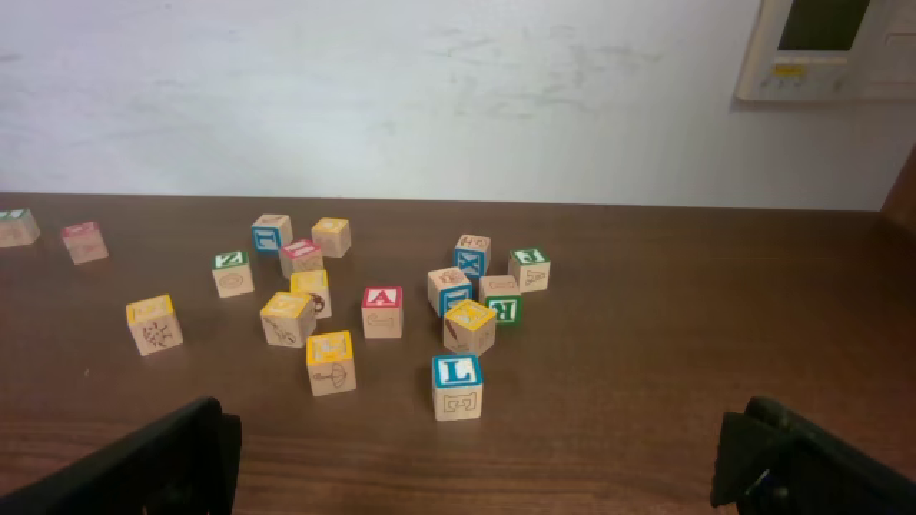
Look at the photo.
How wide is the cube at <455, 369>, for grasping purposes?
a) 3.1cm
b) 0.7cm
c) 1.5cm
a

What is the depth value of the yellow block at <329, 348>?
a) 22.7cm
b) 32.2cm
b

